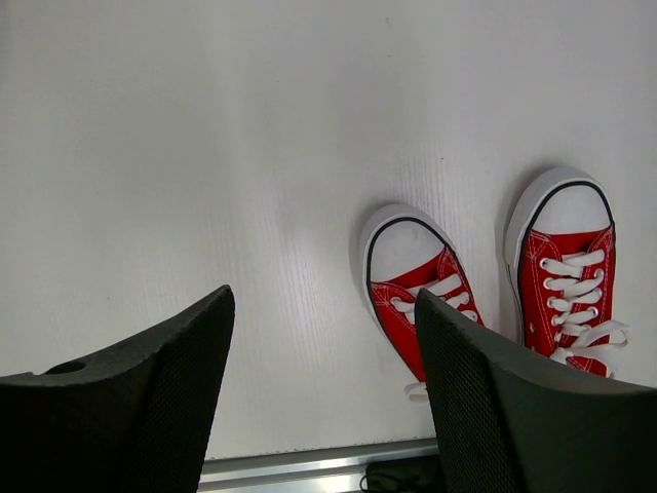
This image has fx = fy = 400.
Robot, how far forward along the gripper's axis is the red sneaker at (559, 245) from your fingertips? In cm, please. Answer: 12.6 cm.
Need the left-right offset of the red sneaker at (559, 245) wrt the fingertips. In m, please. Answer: 0.188 m to the right.
